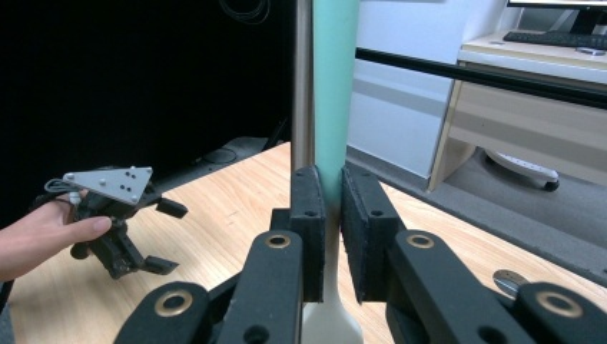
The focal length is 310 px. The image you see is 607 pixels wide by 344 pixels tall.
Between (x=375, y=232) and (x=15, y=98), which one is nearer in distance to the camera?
(x=375, y=232)

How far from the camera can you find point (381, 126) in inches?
67.40

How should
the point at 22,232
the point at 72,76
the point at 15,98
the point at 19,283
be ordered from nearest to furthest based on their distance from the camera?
the point at 22,232, the point at 19,283, the point at 15,98, the point at 72,76

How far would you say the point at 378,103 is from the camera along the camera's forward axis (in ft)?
5.48

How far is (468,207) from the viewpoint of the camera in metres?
1.52

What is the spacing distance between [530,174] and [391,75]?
0.91 meters

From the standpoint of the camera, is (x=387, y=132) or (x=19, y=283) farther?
(x=387, y=132)

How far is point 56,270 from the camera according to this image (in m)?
0.44

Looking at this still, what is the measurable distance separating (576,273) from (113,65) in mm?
1993

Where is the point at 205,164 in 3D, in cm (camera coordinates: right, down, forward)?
(-56.5, -4.4, 180.2)

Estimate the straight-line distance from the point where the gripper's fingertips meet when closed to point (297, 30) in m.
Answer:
0.09

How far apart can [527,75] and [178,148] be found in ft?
5.09

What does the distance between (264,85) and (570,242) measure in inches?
65.69

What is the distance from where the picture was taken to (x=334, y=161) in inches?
3.78

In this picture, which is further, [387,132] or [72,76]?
[387,132]

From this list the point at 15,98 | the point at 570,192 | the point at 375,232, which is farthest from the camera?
the point at 570,192

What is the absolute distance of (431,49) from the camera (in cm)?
134.2

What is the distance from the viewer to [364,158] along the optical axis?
6.074ft

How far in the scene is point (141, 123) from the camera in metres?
1.43

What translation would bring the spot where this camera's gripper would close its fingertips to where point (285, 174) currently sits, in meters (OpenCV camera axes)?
(-0.046, -0.001, 0.561)

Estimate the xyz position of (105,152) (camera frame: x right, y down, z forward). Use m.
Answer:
(-0.874, -0.084, 1.368)

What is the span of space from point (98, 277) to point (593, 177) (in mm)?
1543

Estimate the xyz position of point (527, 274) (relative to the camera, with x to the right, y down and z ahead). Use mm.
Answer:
(326, 149, 449)

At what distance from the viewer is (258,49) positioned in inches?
66.73

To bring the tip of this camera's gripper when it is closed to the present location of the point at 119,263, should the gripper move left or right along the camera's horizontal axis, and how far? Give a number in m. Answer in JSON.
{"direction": "left", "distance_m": 0.214}

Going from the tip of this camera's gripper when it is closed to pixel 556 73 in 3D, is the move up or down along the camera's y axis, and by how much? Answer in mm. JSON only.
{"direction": "up", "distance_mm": 337}

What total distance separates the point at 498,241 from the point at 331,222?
51.5 cm
